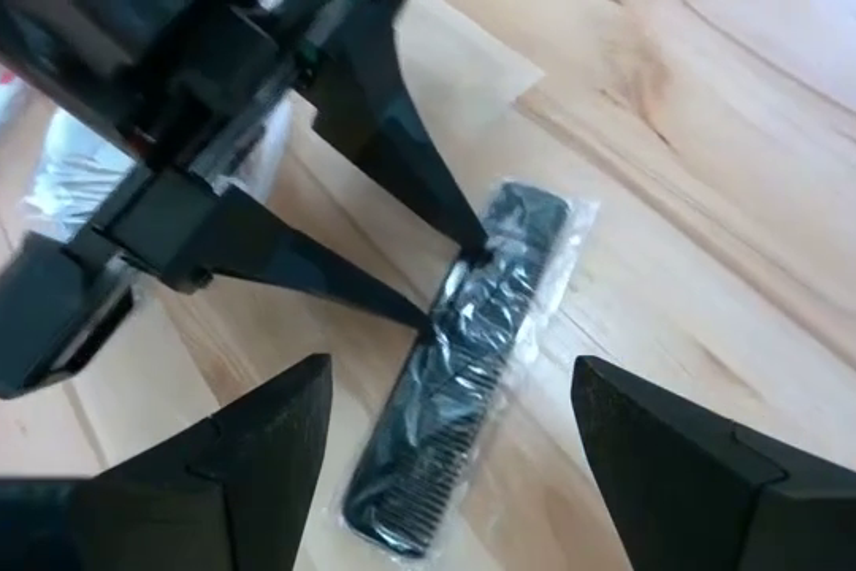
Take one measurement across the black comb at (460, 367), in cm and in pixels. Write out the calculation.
Actual span: about 3.0 cm
Edges: (413, 347), (499, 385)
Span in pixels = sqrt((499 - 413)^2 + (385 - 347)^2) = 94 px
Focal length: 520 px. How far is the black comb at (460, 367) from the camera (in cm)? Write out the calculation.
Distance from the camera = focal length * actual span / span in pixels = 520 * 3.0 / 94 = 16.6 cm
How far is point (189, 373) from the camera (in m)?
0.185
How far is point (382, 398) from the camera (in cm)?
16.7
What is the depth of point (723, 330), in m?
0.154
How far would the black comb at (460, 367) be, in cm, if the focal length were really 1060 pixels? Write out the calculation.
Distance from the camera = focal length * actual span / span in pixels = 1060 * 3.0 / 94 = 33.8 cm
